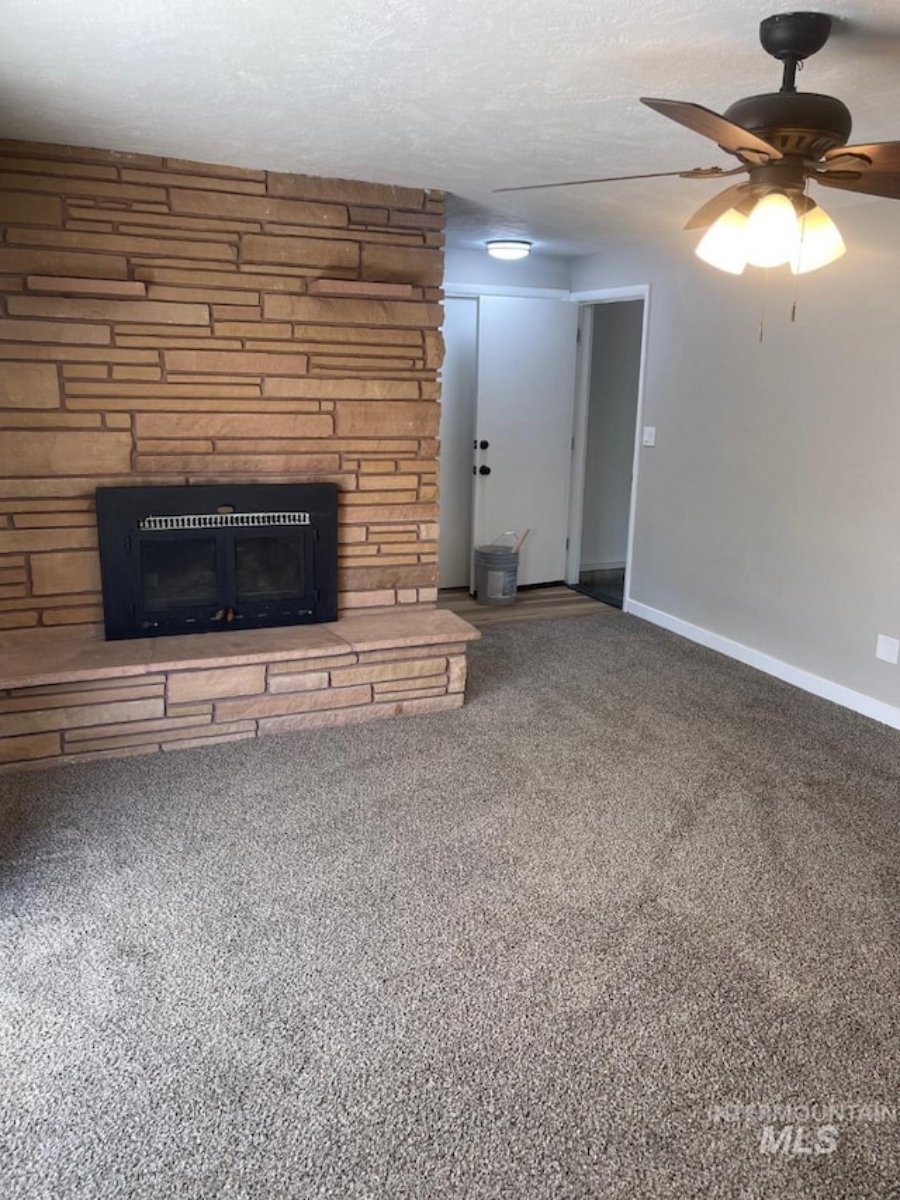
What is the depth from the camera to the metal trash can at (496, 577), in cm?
577.7
